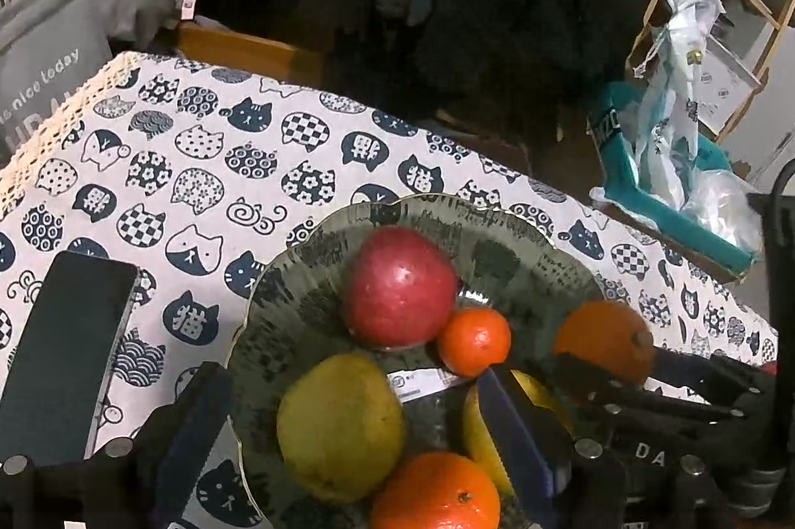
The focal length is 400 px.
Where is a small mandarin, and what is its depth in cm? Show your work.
Location: (475, 342)
Opposite edges: (439, 358), (507, 322)
Apparent size = √((507 - 439)² + (358 - 322)²) = 77 px
Real size ≈ 4.6 cm
Depth = focal length · real size / apparent size = 400 · 4.6 / 77 = 23.9 cm
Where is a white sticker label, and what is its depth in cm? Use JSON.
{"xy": [415, 384], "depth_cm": 24.1}
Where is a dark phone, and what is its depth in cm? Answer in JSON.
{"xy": [63, 361], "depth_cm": 19.5}
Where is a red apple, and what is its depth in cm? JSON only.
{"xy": [400, 288], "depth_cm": 20.0}
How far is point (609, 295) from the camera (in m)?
0.27
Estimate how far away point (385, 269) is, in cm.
20.1
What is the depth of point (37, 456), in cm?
15.8
